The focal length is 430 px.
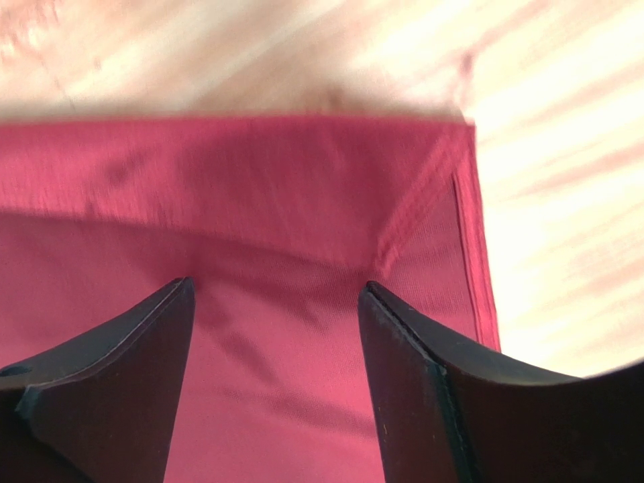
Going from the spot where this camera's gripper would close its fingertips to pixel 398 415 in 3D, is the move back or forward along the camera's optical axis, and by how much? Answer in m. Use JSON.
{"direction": "back", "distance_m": 0.047}

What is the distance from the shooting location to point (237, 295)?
0.513 ft

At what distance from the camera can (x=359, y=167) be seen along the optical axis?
14.0 cm

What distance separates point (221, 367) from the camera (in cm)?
16.7

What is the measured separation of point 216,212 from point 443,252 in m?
0.079

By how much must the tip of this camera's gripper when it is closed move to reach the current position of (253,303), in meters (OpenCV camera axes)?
(-0.008, 0.006, 0.009)

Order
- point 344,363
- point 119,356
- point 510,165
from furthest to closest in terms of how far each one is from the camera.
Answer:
point 344,363
point 510,165
point 119,356

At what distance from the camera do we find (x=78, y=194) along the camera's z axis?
137 millimetres

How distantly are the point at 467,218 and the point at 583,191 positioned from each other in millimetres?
39

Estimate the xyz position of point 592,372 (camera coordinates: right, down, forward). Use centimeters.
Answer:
(10.7, 5.2, 18.3)

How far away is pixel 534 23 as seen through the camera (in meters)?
0.131

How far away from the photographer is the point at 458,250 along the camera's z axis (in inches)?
6.14

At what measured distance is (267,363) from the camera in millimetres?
168

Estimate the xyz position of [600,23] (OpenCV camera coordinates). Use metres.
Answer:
(0.080, -0.063, 0.133)

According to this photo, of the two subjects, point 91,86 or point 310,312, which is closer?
point 91,86

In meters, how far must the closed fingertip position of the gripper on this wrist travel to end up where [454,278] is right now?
0.065

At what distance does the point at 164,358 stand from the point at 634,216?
159 mm

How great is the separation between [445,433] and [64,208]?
13.3cm

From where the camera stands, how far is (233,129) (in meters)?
0.133

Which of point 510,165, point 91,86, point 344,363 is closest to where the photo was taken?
point 91,86

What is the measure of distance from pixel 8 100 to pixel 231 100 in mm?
70

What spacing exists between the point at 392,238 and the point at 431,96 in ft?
0.153

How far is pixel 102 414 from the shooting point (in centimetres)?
7.1

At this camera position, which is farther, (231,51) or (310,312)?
(310,312)

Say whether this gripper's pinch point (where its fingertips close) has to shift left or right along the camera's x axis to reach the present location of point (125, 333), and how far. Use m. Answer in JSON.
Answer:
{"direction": "left", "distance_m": 0.028}

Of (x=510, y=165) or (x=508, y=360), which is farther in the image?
(x=510, y=165)

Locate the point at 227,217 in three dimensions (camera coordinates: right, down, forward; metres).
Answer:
(-0.032, -0.008, 0.144)
